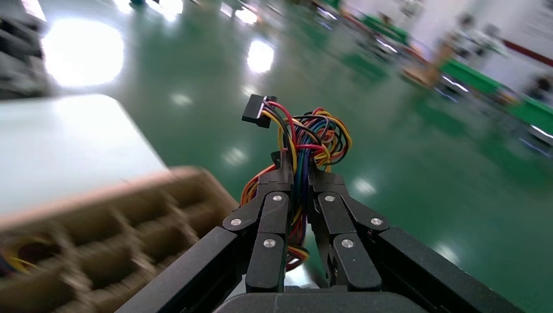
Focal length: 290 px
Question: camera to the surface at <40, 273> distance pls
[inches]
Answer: 16.5in

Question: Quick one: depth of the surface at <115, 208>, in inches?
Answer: 21.2in

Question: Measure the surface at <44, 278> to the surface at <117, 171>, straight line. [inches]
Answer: 23.1in

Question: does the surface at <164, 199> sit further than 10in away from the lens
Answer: Yes

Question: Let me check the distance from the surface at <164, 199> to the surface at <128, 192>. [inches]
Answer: 2.8in

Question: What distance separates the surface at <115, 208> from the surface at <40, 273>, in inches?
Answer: 5.9in

